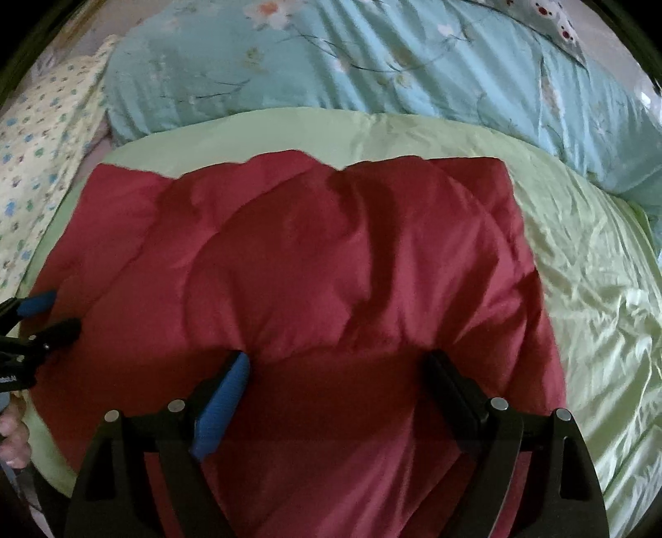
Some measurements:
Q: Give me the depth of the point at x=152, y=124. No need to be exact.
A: 16 in
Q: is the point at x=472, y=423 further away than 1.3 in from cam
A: yes
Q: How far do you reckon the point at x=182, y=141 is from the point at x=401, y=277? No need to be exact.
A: 20 in
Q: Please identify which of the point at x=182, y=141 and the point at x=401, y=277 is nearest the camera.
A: the point at x=401, y=277
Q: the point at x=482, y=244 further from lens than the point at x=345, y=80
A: no
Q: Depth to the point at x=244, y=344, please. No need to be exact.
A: 4 in
